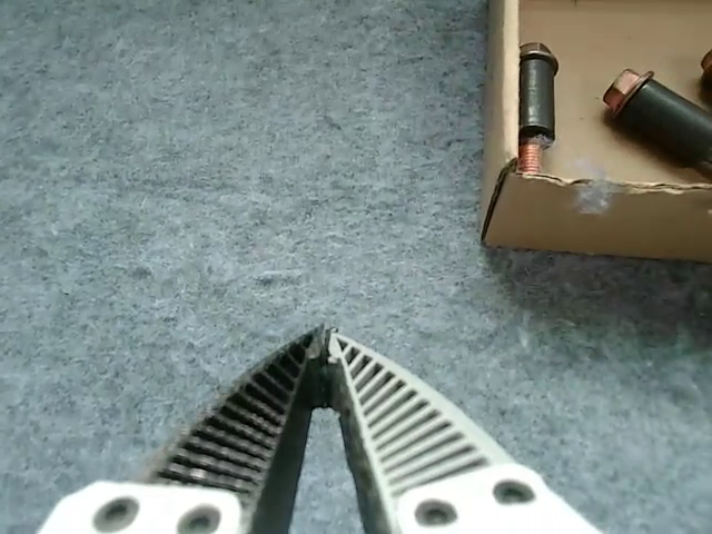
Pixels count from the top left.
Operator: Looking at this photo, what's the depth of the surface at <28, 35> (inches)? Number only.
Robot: 10.5
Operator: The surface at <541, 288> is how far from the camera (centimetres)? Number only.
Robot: 18.1
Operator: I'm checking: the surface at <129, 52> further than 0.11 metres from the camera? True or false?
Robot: True
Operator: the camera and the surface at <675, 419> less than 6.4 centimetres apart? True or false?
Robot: False
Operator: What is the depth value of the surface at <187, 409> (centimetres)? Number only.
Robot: 17.5
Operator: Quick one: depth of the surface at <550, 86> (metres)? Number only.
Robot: 0.199
